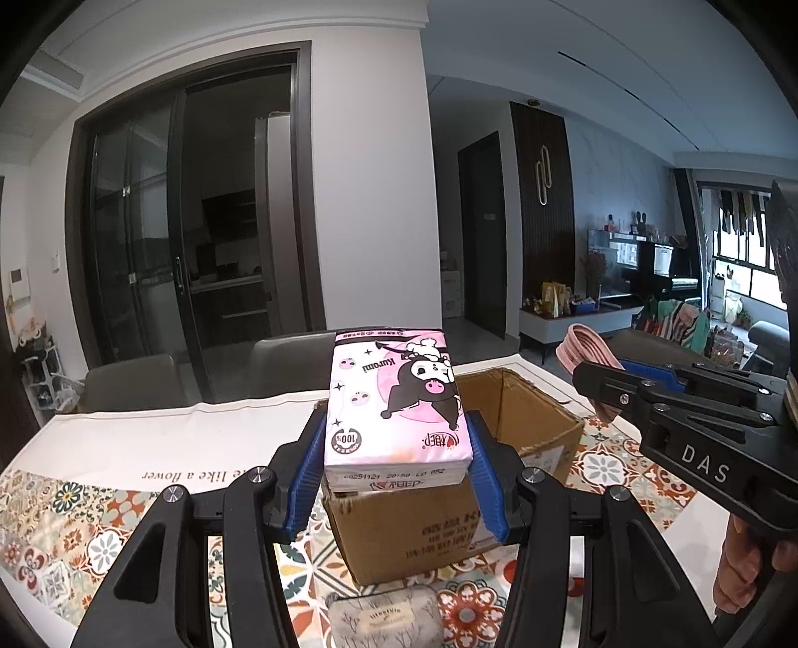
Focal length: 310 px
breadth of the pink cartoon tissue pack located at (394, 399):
4.8 cm.
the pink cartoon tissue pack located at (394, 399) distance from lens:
10.9 cm.
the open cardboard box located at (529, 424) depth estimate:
31.9 cm.
